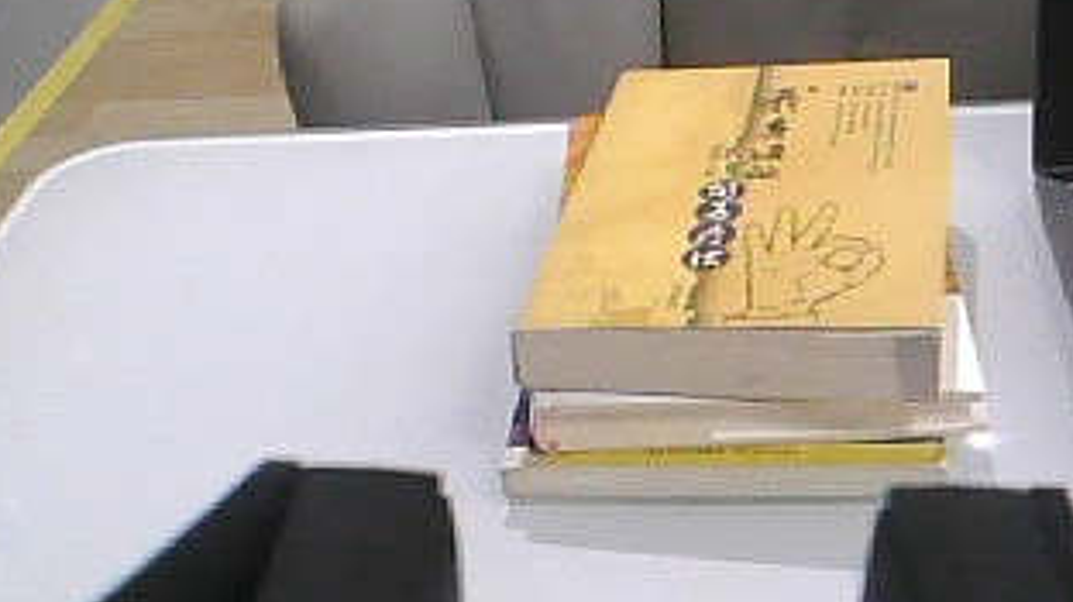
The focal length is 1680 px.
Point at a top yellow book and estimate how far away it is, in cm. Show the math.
Location: (751, 228)
Edges: (558, 228), (944, 228)
Size in the image = 944 − 558 = 386 px
Real size ≈ 14.3 cm
Distance = focal length × real size / size in the image = 1680 × 14.3 / 386 = 62.2 cm
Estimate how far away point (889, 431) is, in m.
0.578
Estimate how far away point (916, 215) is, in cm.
61.3
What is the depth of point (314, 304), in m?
0.717
